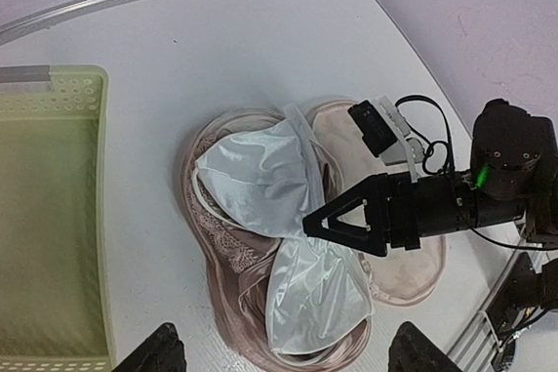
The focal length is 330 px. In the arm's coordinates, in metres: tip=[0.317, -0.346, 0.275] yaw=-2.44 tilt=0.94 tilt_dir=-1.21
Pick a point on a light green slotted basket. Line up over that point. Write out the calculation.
Light green slotted basket: pixel (49, 325)
Going straight down, the gripper lands at: (184, 316)
Offset right in the image: about -0.142 m
Offset up in the image: about -0.029 m
Image right, in the arm's axes = (cos(yaw), sin(yaw)) = (cos(-2.44), sin(-2.44)) = (-0.764, -0.645)
Image up, in the arm's axes = (-sin(yaw), cos(yaw)) = (0.645, -0.764)
Move = offset right * image right + offset up * image up = -0.142 * (-0.764, -0.645) + (-0.029) * (0.645, -0.764) = (0.090, 0.114) m
Goal = tip + move = (0.317, -0.346) + (0.090, 0.114) = (0.407, -0.232) m
Distance to move = sqrt(0.090^2 + 0.114^2) = 0.145 m
Lined up already (within 0.02 m)? 0.145 >= 0.02, so no
